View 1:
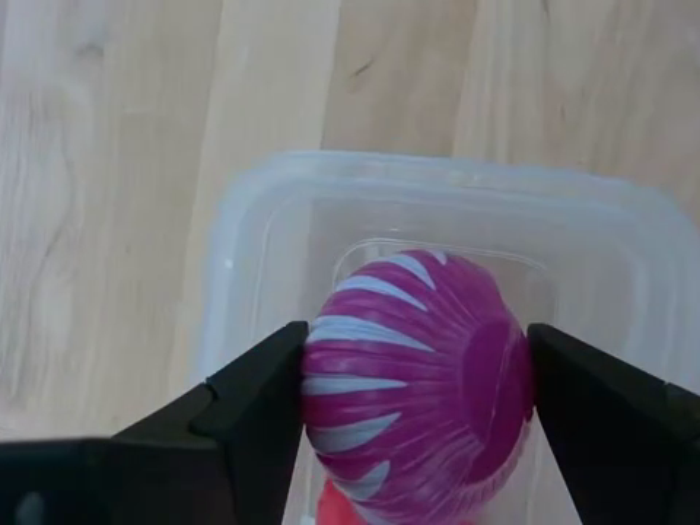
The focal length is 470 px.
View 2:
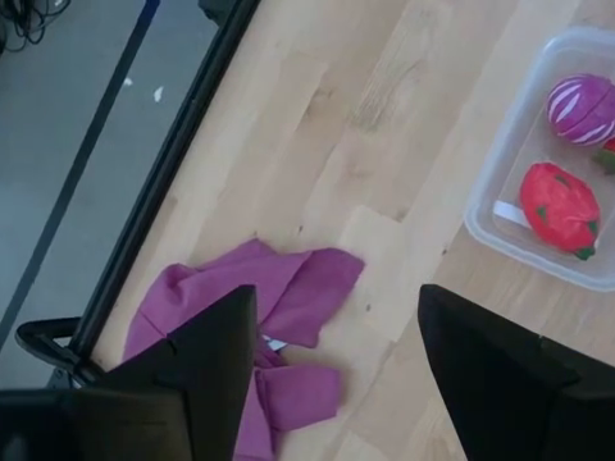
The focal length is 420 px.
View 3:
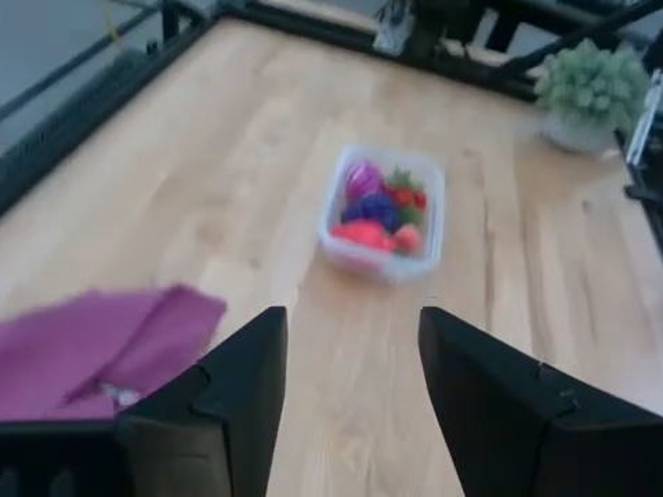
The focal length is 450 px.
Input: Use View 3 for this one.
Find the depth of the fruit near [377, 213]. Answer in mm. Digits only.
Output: 467
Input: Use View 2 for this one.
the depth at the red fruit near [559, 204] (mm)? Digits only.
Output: 299
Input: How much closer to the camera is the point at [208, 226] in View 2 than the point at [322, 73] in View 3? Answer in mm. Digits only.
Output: 273
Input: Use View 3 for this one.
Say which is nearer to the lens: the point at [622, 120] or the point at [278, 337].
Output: point at [278, 337]
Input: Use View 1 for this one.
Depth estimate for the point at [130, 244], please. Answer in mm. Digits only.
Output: 193
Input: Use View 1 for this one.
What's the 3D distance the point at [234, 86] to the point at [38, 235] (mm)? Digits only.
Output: 103
